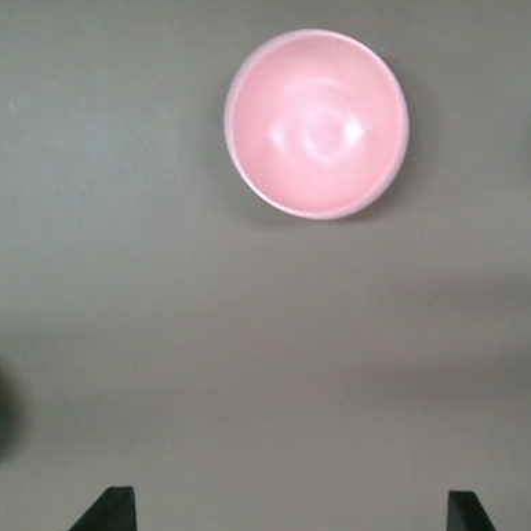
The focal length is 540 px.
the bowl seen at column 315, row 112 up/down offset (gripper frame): 18.8 centimeters up
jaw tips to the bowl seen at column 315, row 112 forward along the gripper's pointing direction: 30.0 centimeters
